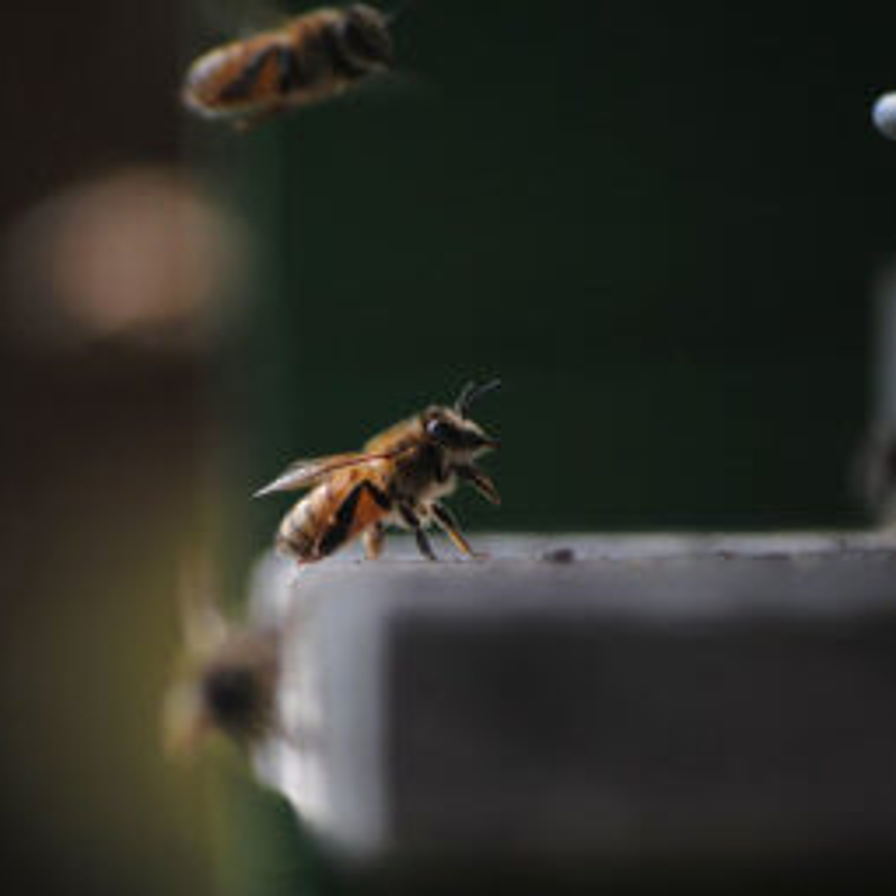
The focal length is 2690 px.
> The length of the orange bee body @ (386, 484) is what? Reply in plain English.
0.014 metres, roughly.
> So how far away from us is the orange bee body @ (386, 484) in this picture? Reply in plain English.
Looks like 0.157 metres.
